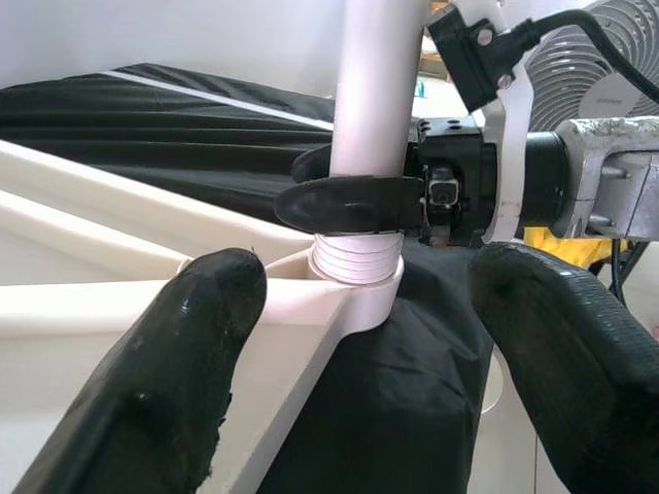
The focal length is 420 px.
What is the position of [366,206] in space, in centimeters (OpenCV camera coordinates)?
(1.4, -1.8, 18.9)

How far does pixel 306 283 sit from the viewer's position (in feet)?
0.723

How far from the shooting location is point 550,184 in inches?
7.32

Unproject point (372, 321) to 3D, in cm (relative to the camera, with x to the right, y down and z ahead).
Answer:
(2.2, 4.4, 24.9)

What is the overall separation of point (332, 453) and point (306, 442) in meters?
0.013

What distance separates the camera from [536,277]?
7.7 cm

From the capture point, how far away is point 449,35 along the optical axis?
15.8 centimetres

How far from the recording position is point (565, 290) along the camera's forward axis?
0.230 feet

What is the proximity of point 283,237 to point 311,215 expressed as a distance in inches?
3.09

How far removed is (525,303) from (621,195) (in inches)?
5.51

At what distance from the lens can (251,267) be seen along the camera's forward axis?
94 mm

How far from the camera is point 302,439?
0.195 m

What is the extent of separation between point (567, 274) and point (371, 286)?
161 mm

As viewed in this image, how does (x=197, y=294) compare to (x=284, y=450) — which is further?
(x=284, y=450)

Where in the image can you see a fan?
[610,97]

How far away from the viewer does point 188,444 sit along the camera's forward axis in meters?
0.063

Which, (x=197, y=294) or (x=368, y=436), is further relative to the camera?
(x=368, y=436)
